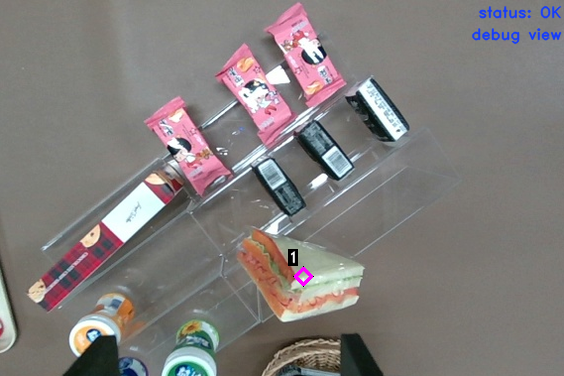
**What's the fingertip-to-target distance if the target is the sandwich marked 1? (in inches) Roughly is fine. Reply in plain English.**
Looks like 8 inches.

